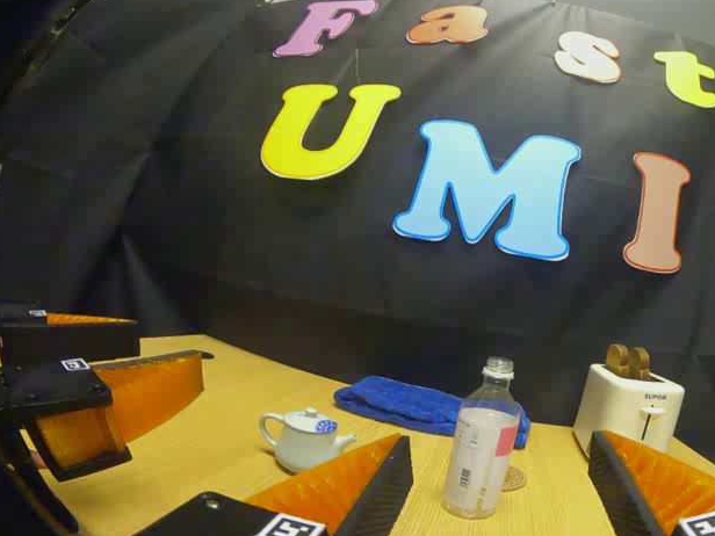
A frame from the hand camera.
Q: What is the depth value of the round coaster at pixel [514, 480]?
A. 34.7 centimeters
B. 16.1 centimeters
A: A
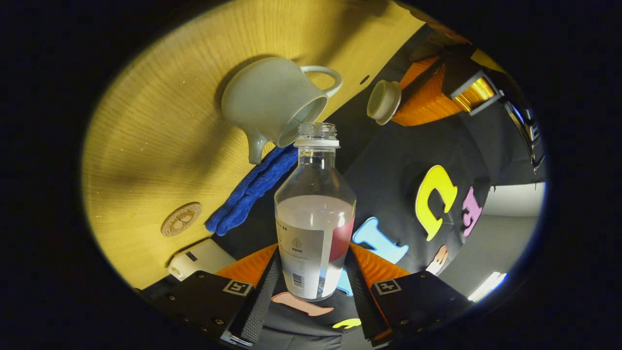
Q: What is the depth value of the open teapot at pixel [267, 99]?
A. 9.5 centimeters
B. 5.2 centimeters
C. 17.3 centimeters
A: A
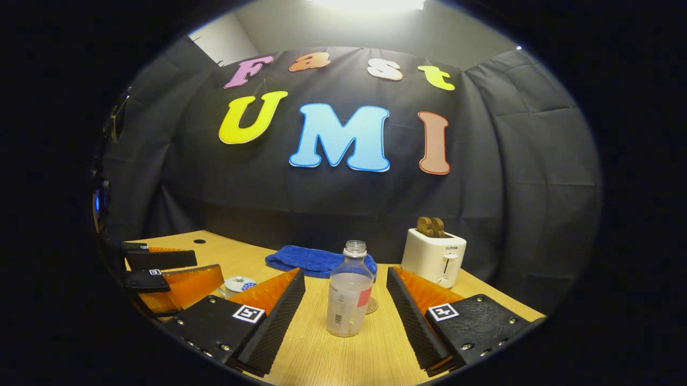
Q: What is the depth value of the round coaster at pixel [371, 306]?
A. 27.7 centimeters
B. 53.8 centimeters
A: A
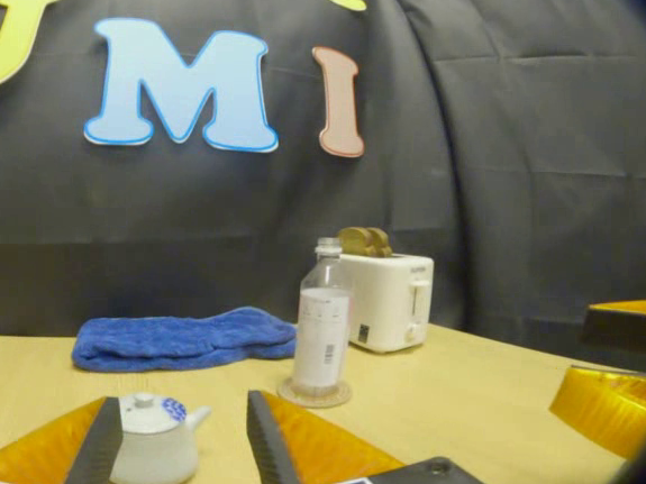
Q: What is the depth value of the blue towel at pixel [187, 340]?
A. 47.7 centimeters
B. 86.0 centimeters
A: A
